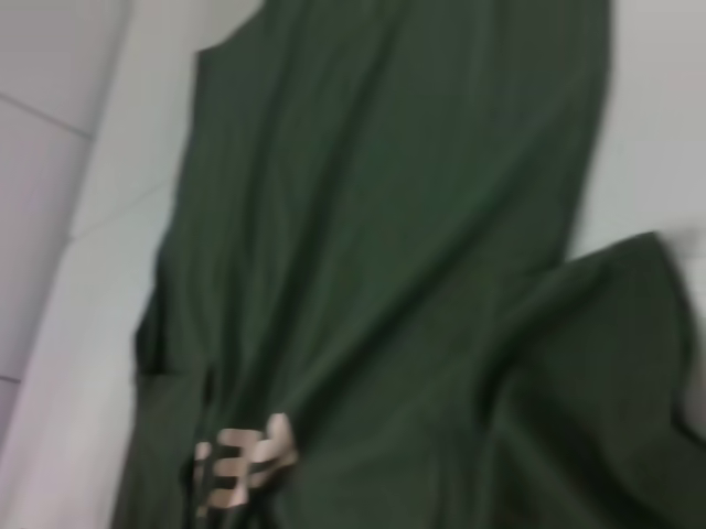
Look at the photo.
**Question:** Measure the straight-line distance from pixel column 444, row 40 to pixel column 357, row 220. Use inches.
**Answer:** Roughly 5.5in.

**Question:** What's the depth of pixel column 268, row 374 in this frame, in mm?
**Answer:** Depth: 476mm.

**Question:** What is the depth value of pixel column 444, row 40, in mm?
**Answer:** Pixel column 444, row 40 sits about 468mm away.

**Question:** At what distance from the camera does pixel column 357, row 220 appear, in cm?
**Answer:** I'd estimate 46.7cm.

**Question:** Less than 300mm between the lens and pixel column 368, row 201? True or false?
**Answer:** false

